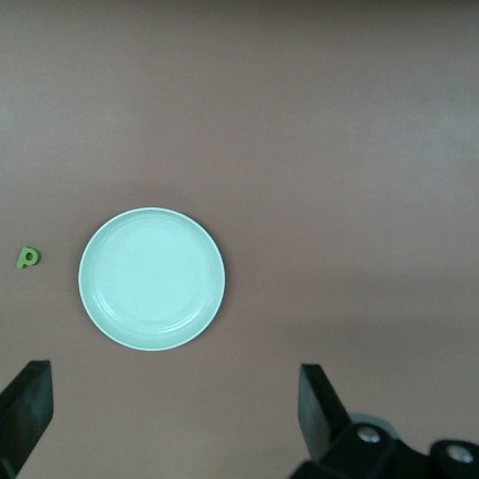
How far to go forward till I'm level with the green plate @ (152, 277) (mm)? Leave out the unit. 426
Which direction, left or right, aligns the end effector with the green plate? left
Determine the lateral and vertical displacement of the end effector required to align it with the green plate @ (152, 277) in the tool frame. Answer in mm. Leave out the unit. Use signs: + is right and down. -62, 71
